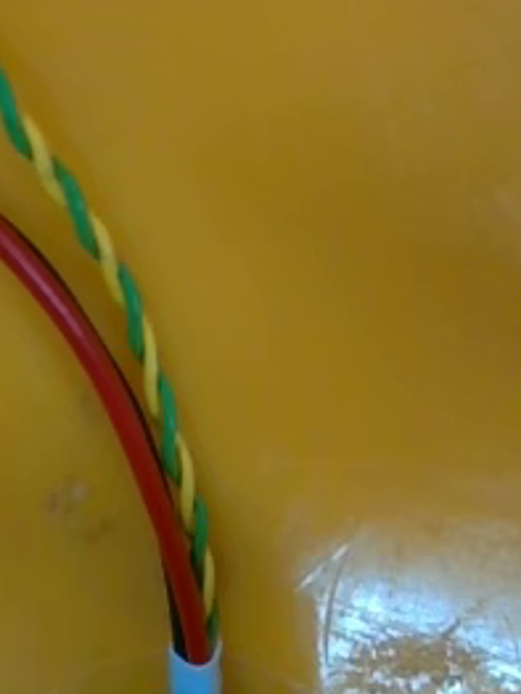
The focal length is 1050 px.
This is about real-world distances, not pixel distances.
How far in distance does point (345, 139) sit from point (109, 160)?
0.056 feet

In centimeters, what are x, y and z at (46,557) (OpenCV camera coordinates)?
(-1.9, 1.8, 9.2)

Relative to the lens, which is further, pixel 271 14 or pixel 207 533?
pixel 207 533

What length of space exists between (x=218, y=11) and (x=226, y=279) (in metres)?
0.020

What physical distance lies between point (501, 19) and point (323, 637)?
56 millimetres

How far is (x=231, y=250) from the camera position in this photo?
7.9 centimetres

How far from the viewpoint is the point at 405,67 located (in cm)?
7.3

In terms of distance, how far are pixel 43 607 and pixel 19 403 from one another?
0.070 ft

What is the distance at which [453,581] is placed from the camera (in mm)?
95

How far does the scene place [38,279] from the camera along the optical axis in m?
0.080

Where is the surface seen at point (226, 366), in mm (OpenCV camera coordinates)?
(-3, 1, 84)

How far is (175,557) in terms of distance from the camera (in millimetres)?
90

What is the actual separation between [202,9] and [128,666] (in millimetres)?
60

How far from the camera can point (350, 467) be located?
3.50 inches

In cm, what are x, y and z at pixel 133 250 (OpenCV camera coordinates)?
(-1.0, -0.7, 7.9)

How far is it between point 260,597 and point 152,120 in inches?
1.75

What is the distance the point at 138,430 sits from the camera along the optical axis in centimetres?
8.6

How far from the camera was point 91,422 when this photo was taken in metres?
0.086

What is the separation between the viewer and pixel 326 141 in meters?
0.075
